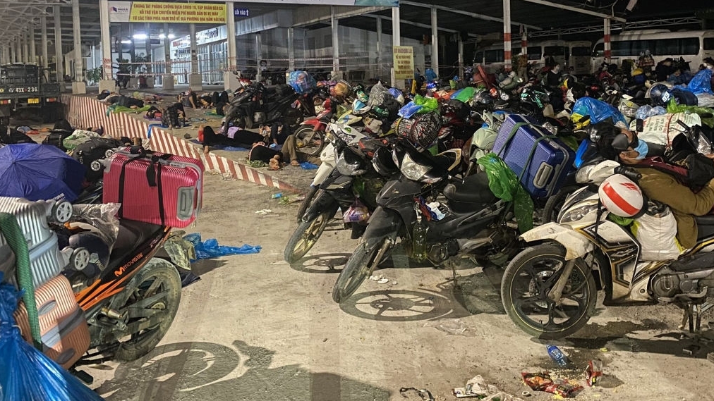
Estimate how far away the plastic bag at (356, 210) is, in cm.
504.3
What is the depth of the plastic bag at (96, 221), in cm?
305.7
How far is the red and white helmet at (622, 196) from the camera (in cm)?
343.4
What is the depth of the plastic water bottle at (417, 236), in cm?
423.4
